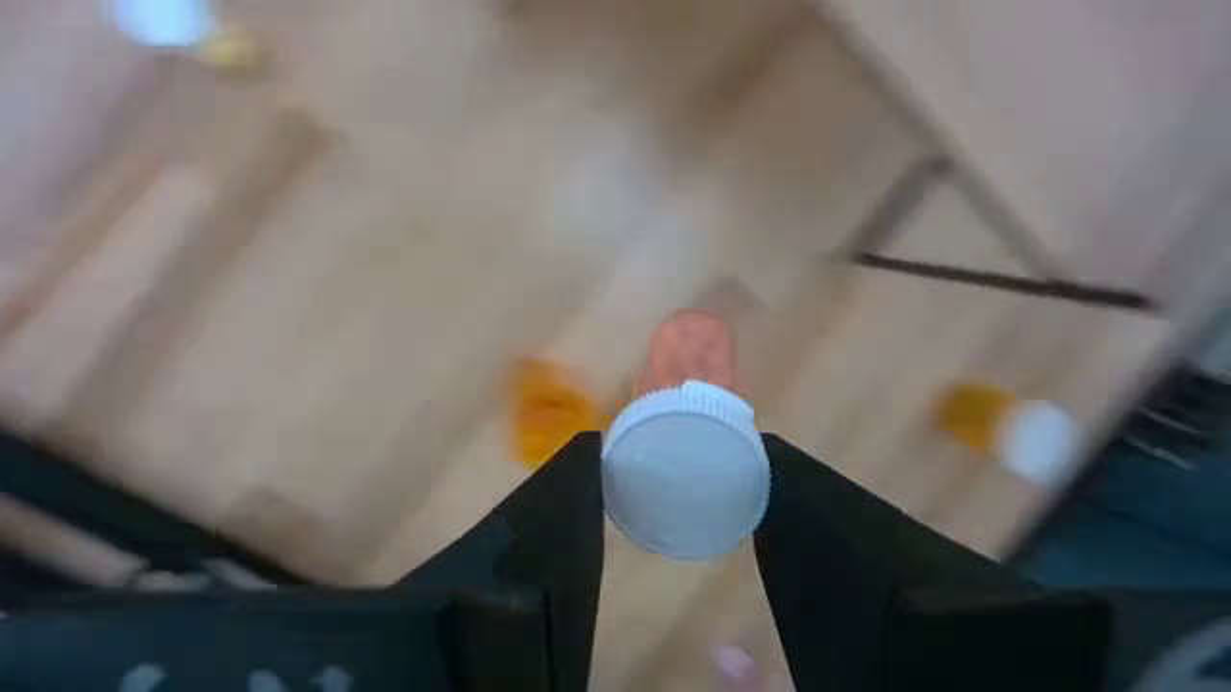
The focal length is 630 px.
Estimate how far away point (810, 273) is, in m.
0.371
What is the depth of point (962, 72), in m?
0.206
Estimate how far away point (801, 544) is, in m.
0.082
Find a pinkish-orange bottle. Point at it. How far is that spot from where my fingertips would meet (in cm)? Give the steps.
Where the fingertips would meet: pixel (678, 460), depth ~ 11.0 cm
Pinkish-orange bottle: pixel (687, 452), depth ~ 9.3 cm
Ahead = object depth - fingertip depth = 9.3 - 11.0 = -1.7 cm
Right of the fingertips ~ 0.0 cm
Down from the fingertips ~ -0.4 cm
Total distance = sqrt(ahead**2 + right**2 + down**2) = sqrt((-1.7)**2 + 0.0**2 + (-0.4)**2) = 1.7 cm
